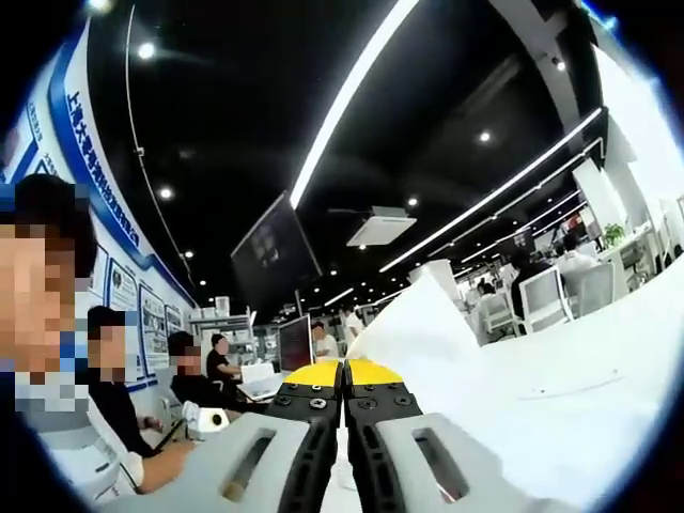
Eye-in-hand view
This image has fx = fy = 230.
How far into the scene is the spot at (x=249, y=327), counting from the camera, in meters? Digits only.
4.479
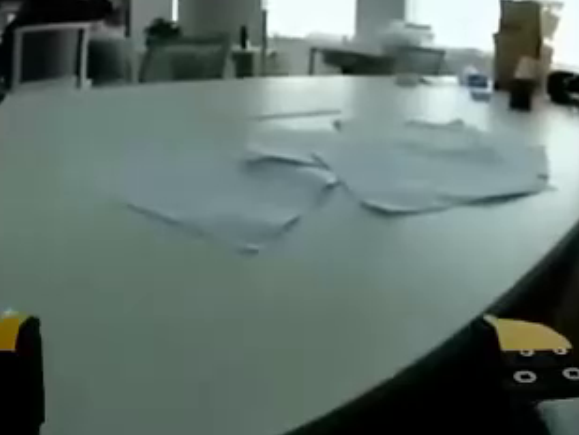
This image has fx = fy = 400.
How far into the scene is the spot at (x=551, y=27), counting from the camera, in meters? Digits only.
1.436
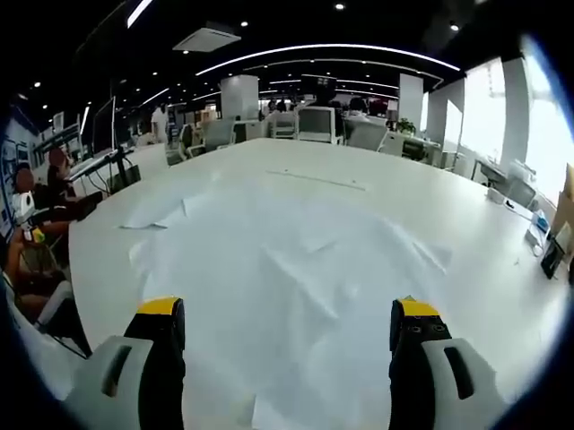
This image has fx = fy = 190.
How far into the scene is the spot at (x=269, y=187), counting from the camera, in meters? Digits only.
0.433
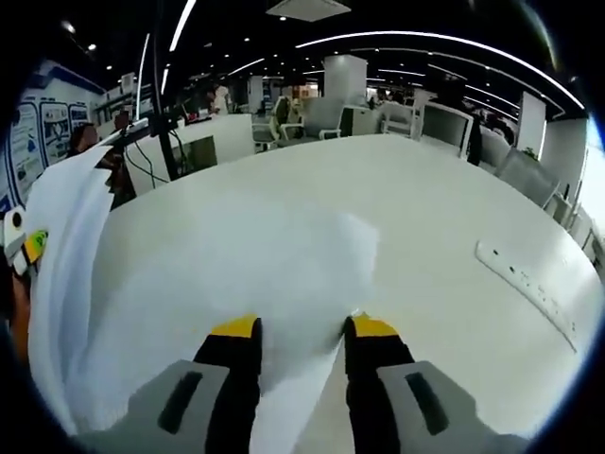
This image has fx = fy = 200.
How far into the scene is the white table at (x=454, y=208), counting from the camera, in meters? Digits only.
0.241
